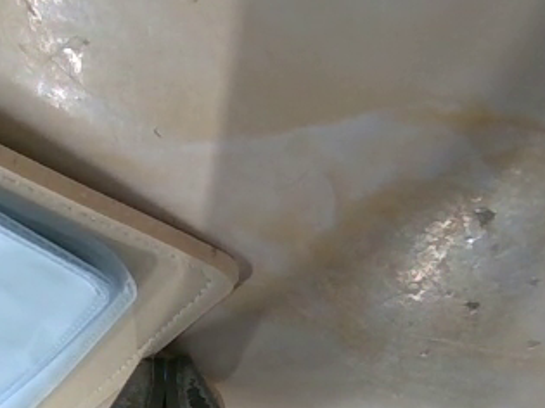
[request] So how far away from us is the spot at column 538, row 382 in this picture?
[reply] Approx. 0.113 metres.
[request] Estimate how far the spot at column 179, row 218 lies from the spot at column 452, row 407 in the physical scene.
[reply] Approx. 0.056 metres.
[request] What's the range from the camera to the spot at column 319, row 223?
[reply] Approx. 0.100 metres.
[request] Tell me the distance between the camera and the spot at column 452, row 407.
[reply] Approx. 0.126 metres.
